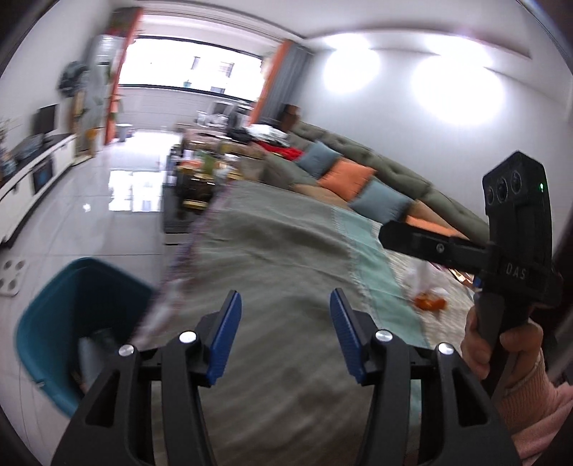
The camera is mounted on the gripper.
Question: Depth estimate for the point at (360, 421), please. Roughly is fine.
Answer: 13 centimetres.

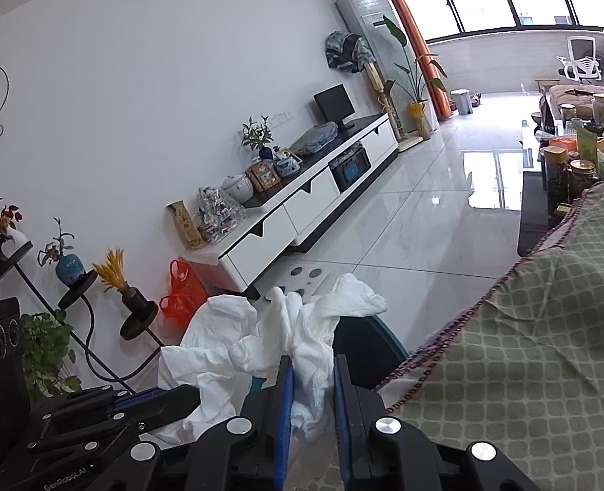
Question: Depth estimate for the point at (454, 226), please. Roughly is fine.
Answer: 149 centimetres.

